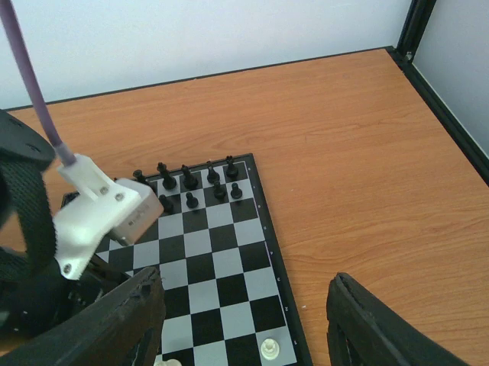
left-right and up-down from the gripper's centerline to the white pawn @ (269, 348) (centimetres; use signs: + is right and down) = 2.0, 18.8
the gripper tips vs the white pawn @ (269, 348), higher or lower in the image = higher
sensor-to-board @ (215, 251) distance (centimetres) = 35.3
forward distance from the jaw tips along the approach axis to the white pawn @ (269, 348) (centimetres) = 10.0
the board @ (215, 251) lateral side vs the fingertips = left
